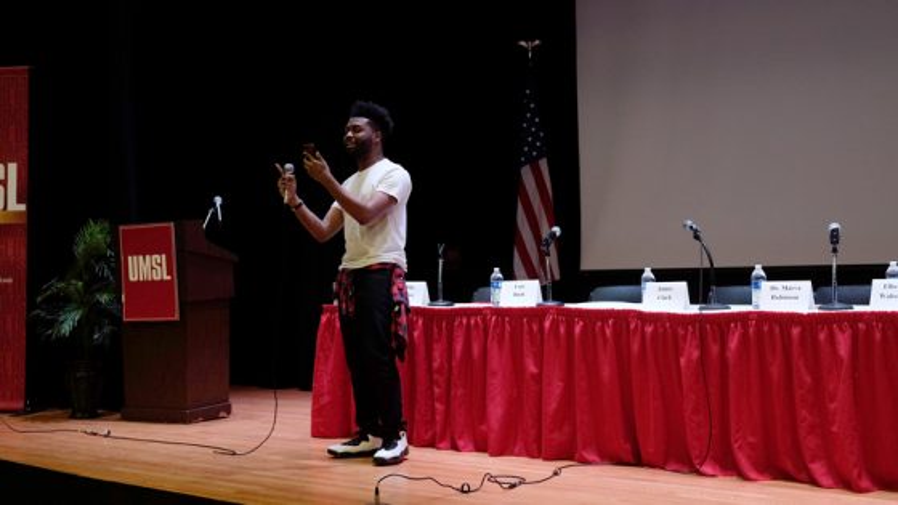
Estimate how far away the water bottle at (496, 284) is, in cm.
428.1
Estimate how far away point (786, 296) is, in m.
3.498
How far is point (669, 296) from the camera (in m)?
3.773
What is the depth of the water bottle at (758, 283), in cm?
365.8
